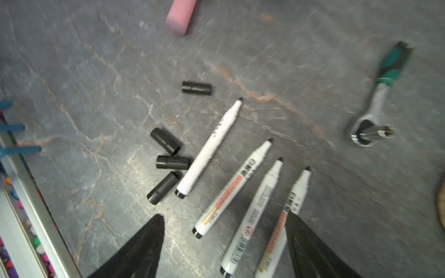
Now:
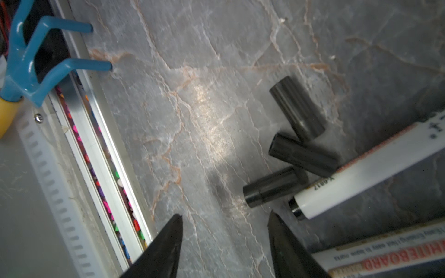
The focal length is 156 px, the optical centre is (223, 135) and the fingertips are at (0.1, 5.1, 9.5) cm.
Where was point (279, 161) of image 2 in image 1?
[165, 170]
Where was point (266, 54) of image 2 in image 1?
[148, 120]
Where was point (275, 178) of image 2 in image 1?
[164, 181]
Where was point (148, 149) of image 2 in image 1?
[73, 200]
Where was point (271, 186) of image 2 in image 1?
[163, 186]
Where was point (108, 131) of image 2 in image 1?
[30, 201]
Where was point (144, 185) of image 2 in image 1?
[68, 235]
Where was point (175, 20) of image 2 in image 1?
[93, 113]
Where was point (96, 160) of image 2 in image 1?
[12, 237]
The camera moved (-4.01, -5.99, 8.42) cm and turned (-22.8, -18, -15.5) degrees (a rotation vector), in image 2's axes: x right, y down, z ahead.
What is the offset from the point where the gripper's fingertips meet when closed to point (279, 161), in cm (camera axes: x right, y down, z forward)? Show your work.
Match in image 1: (165, 170)
Lens distortion: small
With the camera's turn undone = (165, 170) rotated by (22.8, 18, 15.5) degrees = (218, 98)
Disparity in y = 98 - 161 = -63 px
Pixels from centre = 98 - 135 = -37 px
Depth = (focal length * move down - pixels from centre * move ahead) / disparity = (156 * (-5.99) - (-37) * 8.42) / (-63) = (-934.44 - (-311.54)) / (-63) = -622.9 / (-63) = 9.9 cm
Right of the camera = (x - centre x) * depth / focal length = (279 - 223) * 9.9 / 156 = 3.6 cm
Down from the camera = (y - centre y) * depth / focal length = (161 - 135) * 9.9 / 156 = 1.7 cm
From the fingertips = (right, down, depth) - fingertips = (3.6, 1.7, 9.9) - (0.1, 5.1, 9.5) = (3.5, -3.4, 0.4) cm
Between the fingers? no
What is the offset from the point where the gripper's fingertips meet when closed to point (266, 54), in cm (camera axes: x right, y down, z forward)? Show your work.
Match in image 1: (148, 120)
Lens distortion: small
With the camera's turn undone = (148, 120) rotated by (22.8, 18, 15.5) degrees = (211, 41)
Disparity in x = 211 - 266 = -55 px
Pixels from centre = 211 - 223 = -12 px
Depth = (focal length * move right - pixels from centre * move ahead) / disparity = (156 * (-4.01) - (-12) * 8.42) / (-55) = (-625.56 - (-101.04)) / (-55) = -524.52 / (-55) = 9.5 cm
Right of the camera ~ 2.7 cm
Down from the camera ~ -4.6 cm
From the fingertips = (right, down, depth) - fingertips = (2.7, -4.6, 9.5) - (0.1, 5.1, 9.5) = (2.6, -9.7, 0.0) cm
Between the fingers? no
